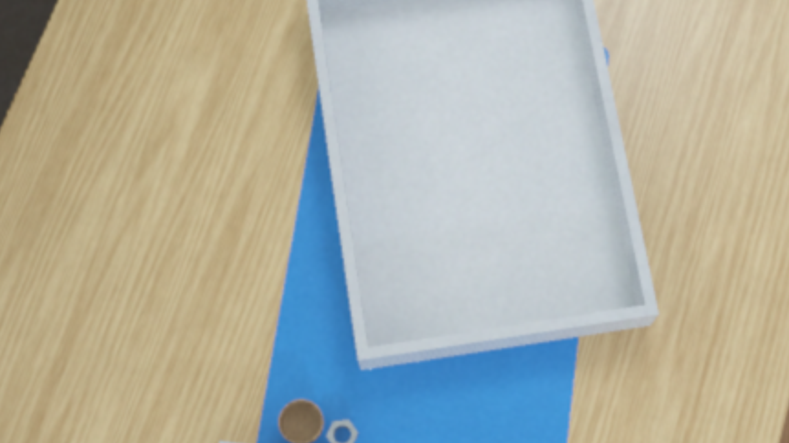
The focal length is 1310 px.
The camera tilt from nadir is 17 deg.
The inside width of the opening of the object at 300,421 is 2.9cm.
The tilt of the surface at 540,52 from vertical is 90 deg.
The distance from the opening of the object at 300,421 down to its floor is 1.3cm.
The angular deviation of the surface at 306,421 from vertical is 90 deg.
